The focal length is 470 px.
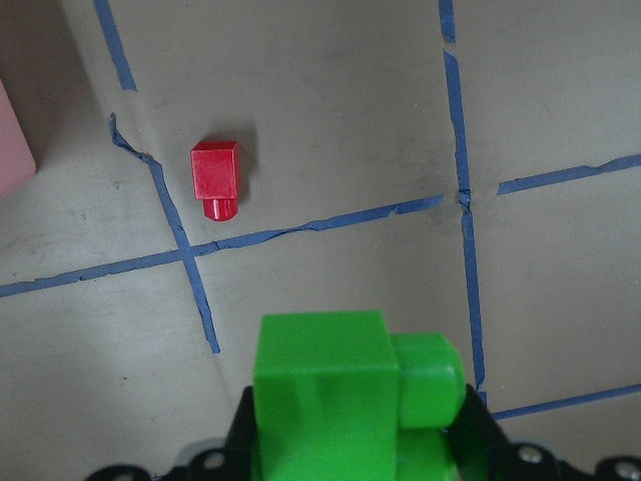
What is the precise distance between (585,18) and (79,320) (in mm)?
478

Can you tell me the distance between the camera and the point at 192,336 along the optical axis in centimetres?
42.4

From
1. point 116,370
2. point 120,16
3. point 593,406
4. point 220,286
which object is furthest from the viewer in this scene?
point 593,406

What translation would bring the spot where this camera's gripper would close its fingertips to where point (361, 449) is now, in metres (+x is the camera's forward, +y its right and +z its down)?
(-0.034, -0.001, -0.001)

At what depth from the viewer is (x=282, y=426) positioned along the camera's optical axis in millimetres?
123

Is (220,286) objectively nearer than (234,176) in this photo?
No

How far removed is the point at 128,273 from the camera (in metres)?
0.399

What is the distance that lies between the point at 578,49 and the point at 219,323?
1.205 ft

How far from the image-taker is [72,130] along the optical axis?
0.354 meters

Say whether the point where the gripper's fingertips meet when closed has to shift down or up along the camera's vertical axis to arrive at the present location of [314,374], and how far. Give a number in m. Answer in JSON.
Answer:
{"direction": "up", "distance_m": 0.024}

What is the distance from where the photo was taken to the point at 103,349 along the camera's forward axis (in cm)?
42.5

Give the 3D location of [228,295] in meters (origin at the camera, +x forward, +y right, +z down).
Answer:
(0.411, -0.083, 0.048)

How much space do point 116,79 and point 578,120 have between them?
0.357 m

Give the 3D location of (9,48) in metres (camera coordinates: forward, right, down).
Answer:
(0.331, -0.224, -0.137)

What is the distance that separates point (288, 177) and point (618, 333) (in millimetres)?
349

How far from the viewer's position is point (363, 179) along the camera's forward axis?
379 millimetres

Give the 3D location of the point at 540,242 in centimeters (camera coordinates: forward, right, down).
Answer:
(40.7, 19.0, 0.1)

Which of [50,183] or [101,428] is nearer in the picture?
[50,183]

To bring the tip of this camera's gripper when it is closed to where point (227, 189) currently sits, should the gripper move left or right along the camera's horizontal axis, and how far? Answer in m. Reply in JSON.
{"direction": "left", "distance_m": 0.082}

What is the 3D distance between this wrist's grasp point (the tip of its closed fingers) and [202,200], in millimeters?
236

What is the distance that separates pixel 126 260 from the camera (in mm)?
394

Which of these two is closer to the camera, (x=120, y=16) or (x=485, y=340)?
(x=120, y=16)

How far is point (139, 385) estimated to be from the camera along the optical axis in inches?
17.36

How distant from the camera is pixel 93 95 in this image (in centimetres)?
34.5

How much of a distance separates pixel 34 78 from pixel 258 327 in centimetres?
26.4

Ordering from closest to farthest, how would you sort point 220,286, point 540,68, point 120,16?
point 120,16
point 540,68
point 220,286

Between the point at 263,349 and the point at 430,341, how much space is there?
0.048 m
